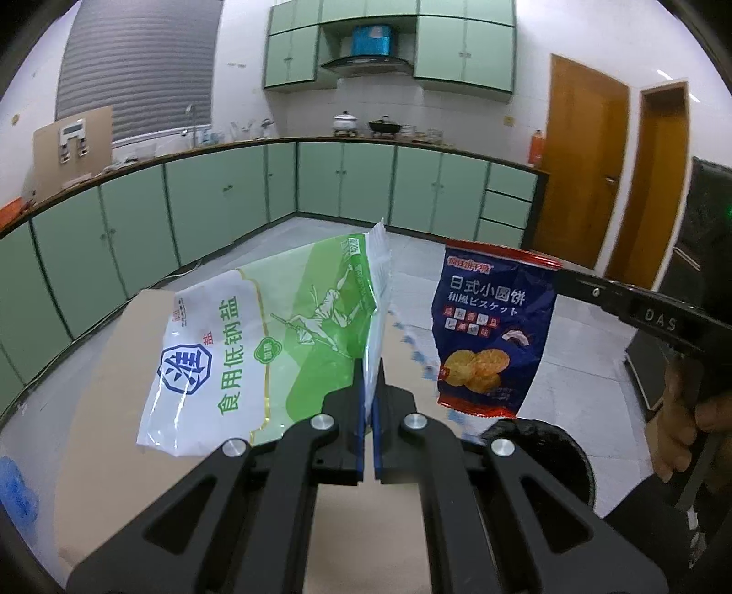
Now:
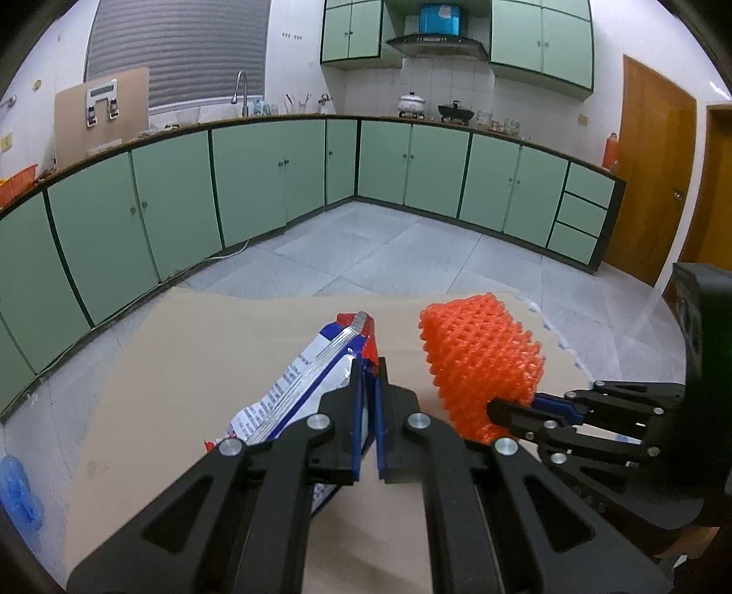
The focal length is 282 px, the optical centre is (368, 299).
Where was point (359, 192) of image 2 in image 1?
[299, 208]
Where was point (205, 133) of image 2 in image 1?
[160, 166]
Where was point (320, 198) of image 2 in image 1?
[264, 216]
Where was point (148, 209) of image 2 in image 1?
[116, 235]
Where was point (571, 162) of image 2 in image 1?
[491, 163]
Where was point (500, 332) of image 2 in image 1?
moved
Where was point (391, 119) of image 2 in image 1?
[325, 139]
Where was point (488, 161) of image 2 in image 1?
[413, 170]
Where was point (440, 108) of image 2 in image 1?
[371, 125]
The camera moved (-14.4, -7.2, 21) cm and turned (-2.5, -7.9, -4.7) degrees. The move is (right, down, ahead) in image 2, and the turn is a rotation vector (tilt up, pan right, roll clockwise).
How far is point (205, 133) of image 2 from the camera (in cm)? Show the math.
Same point in image 1: (160, 166)
Lens distortion: too large to triangulate
Estimated depth ≈ 102.7 cm
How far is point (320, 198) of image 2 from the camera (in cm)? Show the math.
Same point in image 1: (264, 216)
Lens distortion: too large to triangulate
Estimated depth ≈ 201.3 cm
